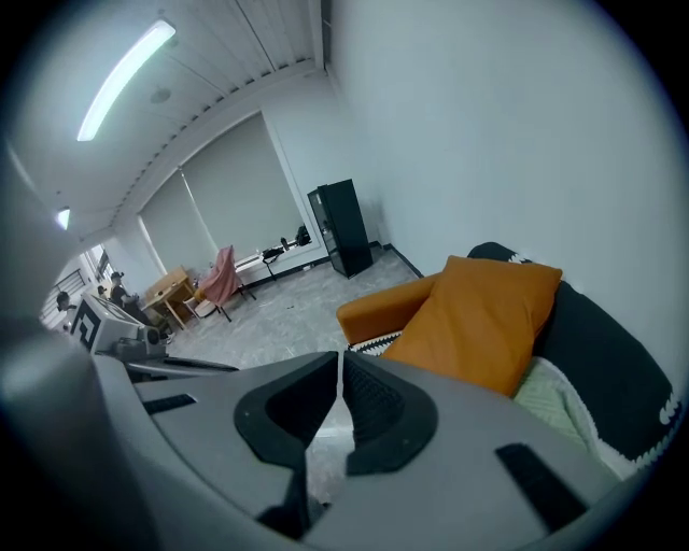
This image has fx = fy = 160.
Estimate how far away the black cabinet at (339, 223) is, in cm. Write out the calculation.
Actual span ≈ 102.4 cm
Edges: (328, 184), (354, 274)
Span in pixels = √((354 - 328)² + (274 - 184)²) = 94 px
Distance = focal length × actual span / span in pixels = 160 × 102.4 / 94 = 174.3 cm
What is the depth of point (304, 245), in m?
2.443
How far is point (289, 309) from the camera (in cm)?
176.8
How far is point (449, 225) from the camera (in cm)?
78.9
